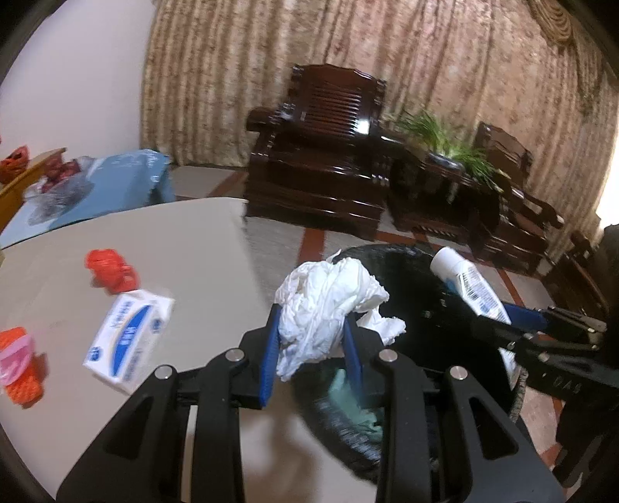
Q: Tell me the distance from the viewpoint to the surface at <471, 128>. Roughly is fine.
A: 151 cm
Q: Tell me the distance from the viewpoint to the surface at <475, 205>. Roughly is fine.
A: 145 cm
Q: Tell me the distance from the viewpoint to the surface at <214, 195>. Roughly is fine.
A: 154 cm
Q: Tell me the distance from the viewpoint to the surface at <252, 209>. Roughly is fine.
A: 137 cm
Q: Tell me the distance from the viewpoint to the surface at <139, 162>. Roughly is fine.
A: 63 cm
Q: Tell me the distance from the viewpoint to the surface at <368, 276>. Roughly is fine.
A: 12 cm
